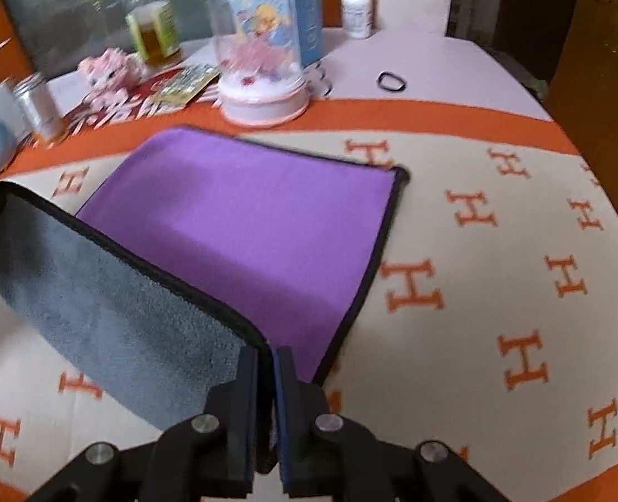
[request] Tell me the distance between the camera and the spot at <282, 132>.
[reply] About 357 millimeters.
[request] Does the spot at <400, 487> fall at a range of less than 100 millimeters from the camera?
[reply] Yes.
[request] how far is it the spot at <333, 380> to the spot at <332, 99>
[reply] About 332 millimeters.
[request] Estimate how far from the lens the spot at <41, 123> is.
[reply] About 341 millimeters.
[request] So how far away from us is the spot at <333, 380> in this picture?
[reply] About 216 millimeters.
[request] Say the depth of the spot at <513, 89>.
[reply] About 456 millimeters.
[request] Give the 3D distance separating the spot at <400, 487> and the spot at <41, 123>.
[reply] About 532 millimeters.
